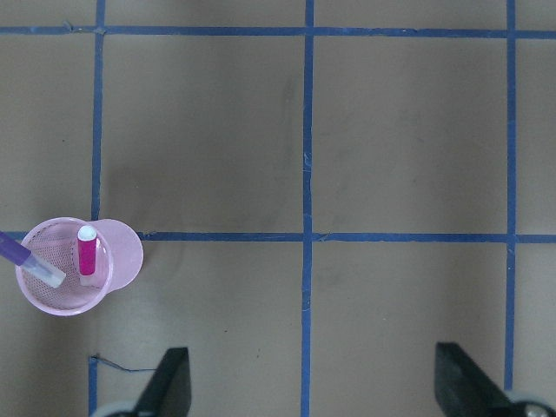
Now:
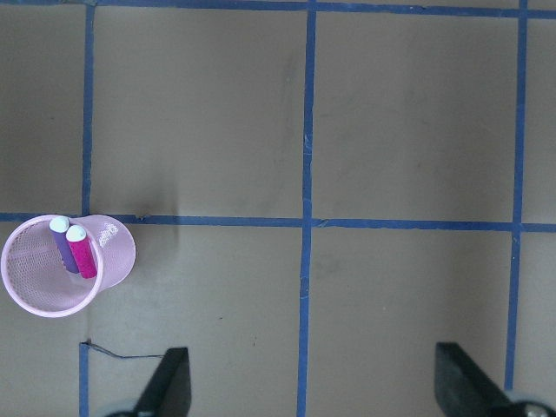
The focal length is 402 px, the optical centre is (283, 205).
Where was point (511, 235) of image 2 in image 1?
[506, 246]
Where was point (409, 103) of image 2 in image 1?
[404, 121]
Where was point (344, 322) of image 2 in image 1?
[345, 334]
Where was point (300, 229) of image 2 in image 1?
[301, 244]
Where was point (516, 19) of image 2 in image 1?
[505, 39]
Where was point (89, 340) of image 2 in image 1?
[97, 354]
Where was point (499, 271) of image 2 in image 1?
[496, 282]
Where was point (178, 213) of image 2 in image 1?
[184, 229]
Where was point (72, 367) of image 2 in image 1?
[82, 380]
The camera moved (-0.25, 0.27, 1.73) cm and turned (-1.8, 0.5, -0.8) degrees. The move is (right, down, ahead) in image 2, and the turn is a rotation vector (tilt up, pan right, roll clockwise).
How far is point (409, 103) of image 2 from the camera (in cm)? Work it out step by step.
In image 1: (404, 121)
Lens distortion: small
Without the rotation = (404, 121) rotated by (1.8, -0.5, 0.8) degrees = (402, 110)
Parallax in x = 402 - 409 = -7 px, too small to triangulate
Estimated depth: about 45.0 cm
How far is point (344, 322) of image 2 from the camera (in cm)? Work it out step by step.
In image 1: (345, 334)
Lens distortion: small
Without the rotation = (345, 334) rotated by (1.8, -0.5, 0.8) degrees = (339, 321)
Parallax in x = 339 - 344 = -5 px, too small to triangulate
Estimated depth: about 45.6 cm
